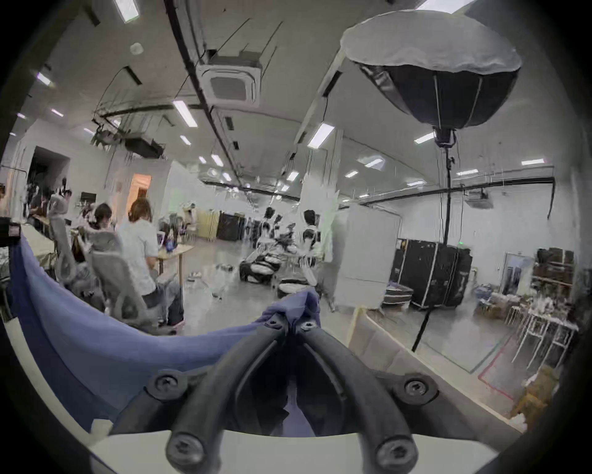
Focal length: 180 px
Range to point (385, 288), in feet?

9.0

depth of point (353, 167)
Report lengths in feet.

20.8

Let me know the depth of point (252, 262). Report lengths in feet.

11.4

depth from camera for point (160, 153)
Report lengths in feet.

16.0

What's nearer the camera in this picture, point (381, 215) or point (341, 160)?

point (381, 215)

Estimate, in the real 3D scene, the distance from point (353, 167) to point (381, 215). Report lengths in feet.

14.7

Depth of point (216, 306) from the viewer, in feet?

6.7

How far apart, point to point, are point (216, 306) and point (252, 262), in feet?

4.8

